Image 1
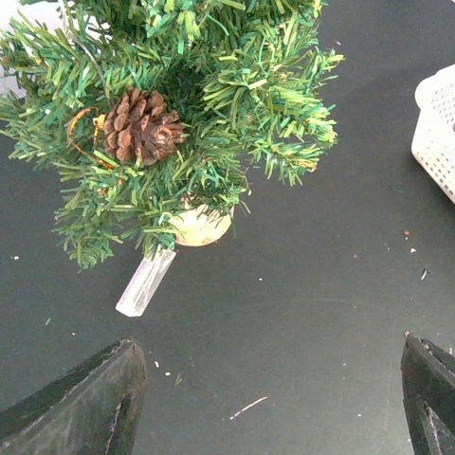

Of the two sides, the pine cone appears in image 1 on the left.
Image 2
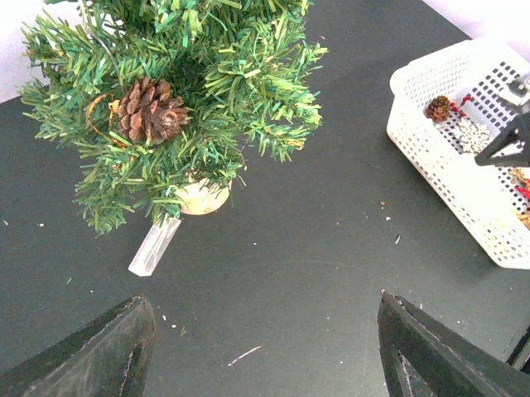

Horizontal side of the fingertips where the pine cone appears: left
